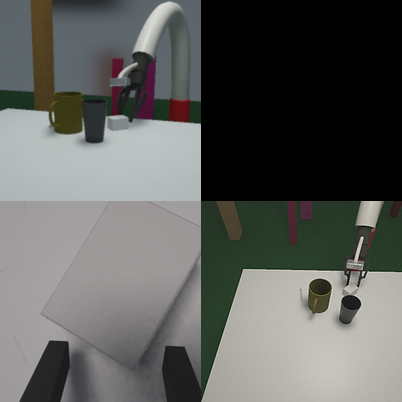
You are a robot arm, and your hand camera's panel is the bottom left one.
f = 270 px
Is it the point at column 81, row 233 or the block at column 126, row 278 that's farther from the camera?
(A) the point at column 81, row 233
(B) the block at column 126, row 278
-> A
Estimate the distance that separates the point at column 9, row 209 and the point at column 148, row 219. A rough figure will do.
-> 3 in
Tell me the distance between the camera and the point at column 148, row 219.
(A) 3 in
(B) 4 in
-> B
what is distance of the point at column 51, row 254 to the camera
(A) 3 in
(B) 5 in
-> B
Estimate depth: the point at column 16, row 358.
(A) 9 in
(B) 17 in
(C) 5 in
-> C
camera to the point at column 14, row 328 distance pls
(A) 2 in
(B) 3 in
(C) 1 in
(D) 5 in
-> D
I need to know which of the point at column 9, row 209 and the point at column 103, row 235 is farther from the camera.
(A) the point at column 103, row 235
(B) the point at column 9, row 209
-> B
